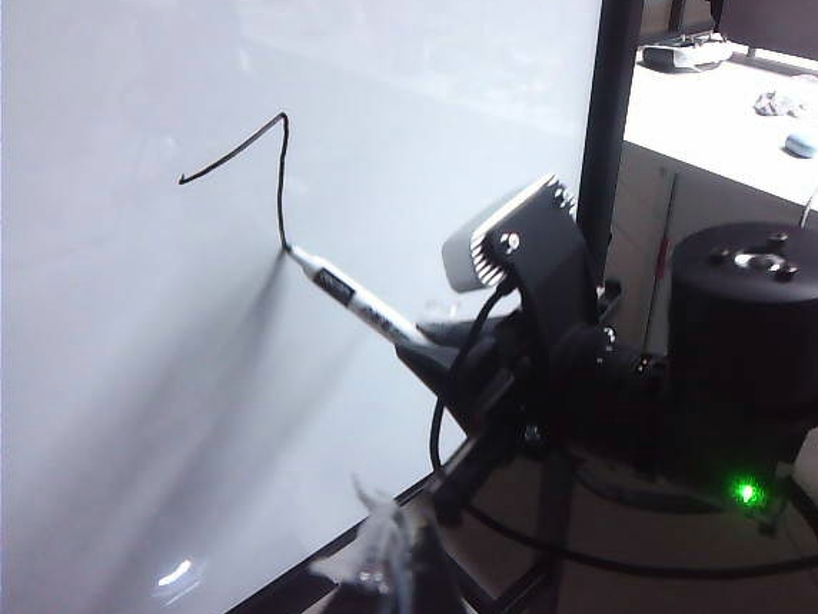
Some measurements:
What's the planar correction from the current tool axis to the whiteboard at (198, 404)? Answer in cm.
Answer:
16.1 cm to the left, 18.5 cm down
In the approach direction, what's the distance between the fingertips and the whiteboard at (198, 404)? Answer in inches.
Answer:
approximately 9.8 in
